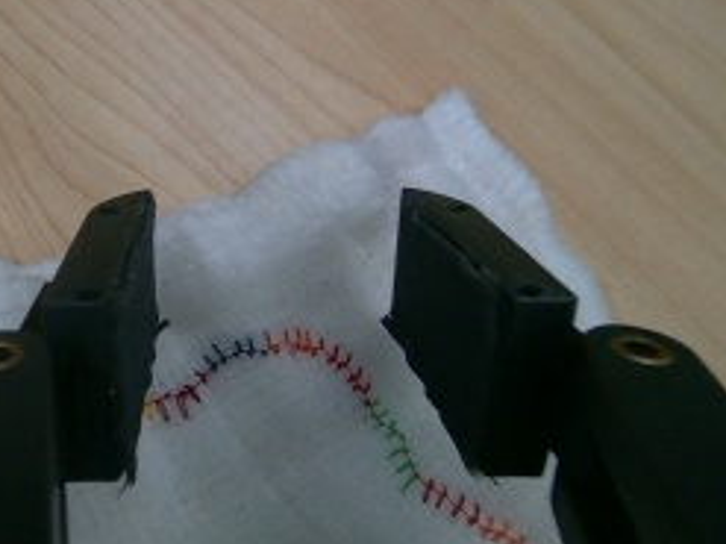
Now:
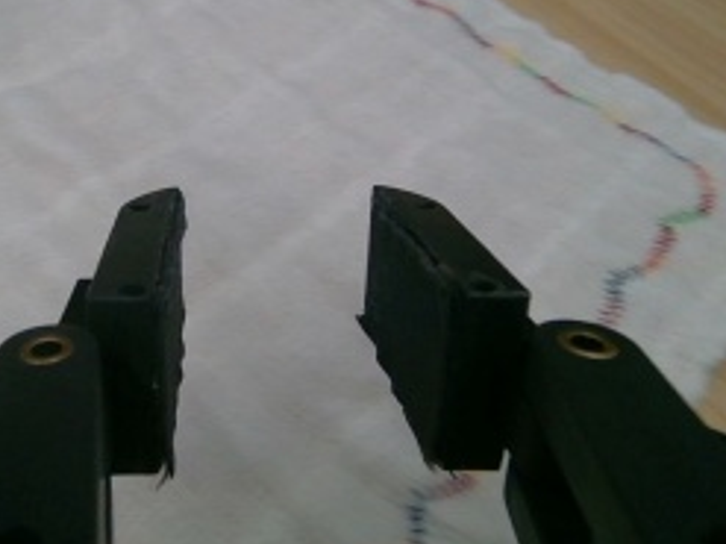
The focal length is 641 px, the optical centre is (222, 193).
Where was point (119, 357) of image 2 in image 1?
on the gripper
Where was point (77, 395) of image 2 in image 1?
on the gripper
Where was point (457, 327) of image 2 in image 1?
on the gripper
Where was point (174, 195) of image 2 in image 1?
on the gripper
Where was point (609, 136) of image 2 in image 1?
out of view
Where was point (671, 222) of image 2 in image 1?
out of view
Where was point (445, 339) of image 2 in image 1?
on the gripper
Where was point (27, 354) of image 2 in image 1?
on the gripper
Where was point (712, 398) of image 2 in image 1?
out of view
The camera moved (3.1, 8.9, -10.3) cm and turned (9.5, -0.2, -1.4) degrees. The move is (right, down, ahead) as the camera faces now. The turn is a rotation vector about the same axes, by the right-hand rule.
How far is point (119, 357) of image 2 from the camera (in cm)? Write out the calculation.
In image 1: it moves with the camera, so can't triangulate
Estimated depth ≈ 7.1 cm
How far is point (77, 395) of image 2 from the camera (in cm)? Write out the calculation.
In image 1: it moves with the camera, so can't triangulate
Estimated depth ≈ 6.0 cm
